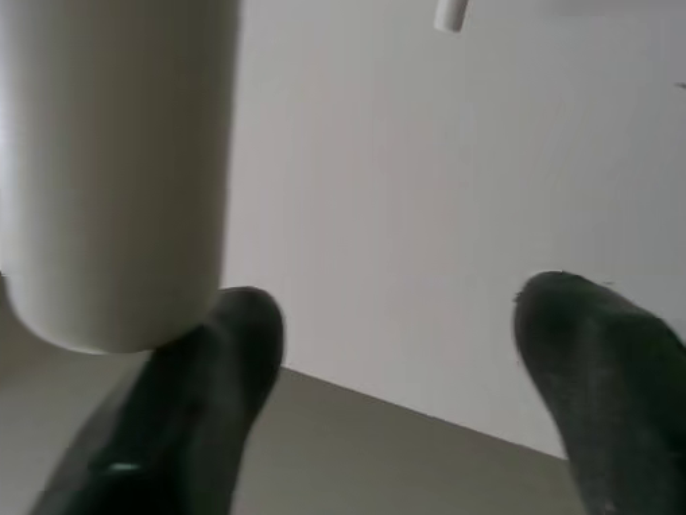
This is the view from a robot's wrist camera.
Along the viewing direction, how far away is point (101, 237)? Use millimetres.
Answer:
63
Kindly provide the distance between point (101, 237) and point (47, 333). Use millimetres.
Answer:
14
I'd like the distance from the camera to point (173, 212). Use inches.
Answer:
2.6
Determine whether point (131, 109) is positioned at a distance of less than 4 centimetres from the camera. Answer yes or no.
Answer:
no
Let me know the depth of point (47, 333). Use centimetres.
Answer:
6.6
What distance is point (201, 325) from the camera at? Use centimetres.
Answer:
7.3
